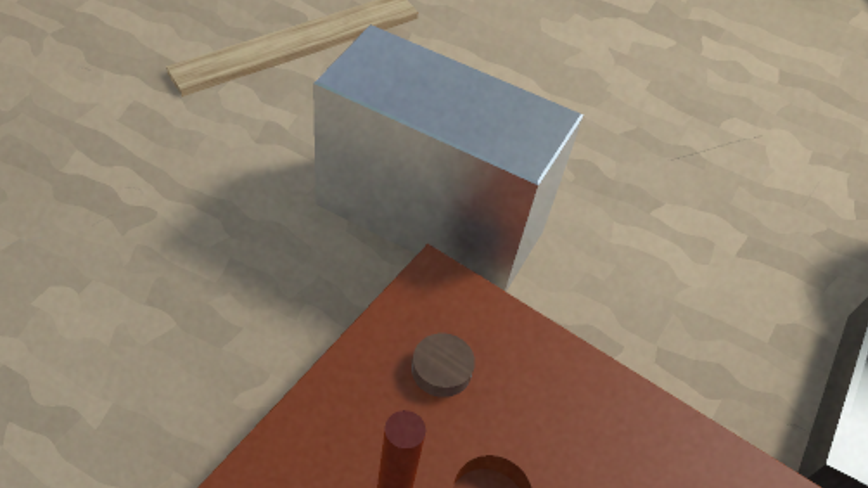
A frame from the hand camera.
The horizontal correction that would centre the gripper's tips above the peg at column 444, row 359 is 9.3 cm.
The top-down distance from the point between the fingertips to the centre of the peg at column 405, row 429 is 4.3 cm.
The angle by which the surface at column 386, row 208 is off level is 90°.
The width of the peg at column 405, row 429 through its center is 0.9 cm.
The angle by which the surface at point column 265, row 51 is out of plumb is 89°.
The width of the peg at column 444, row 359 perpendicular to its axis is 1.9 cm.
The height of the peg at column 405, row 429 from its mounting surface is 6.1 cm.
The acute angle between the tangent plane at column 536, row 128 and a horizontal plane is 0°.
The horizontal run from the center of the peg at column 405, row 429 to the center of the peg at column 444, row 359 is 5.1 cm.
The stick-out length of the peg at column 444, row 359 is 0.7 cm.
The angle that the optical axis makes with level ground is 52°.
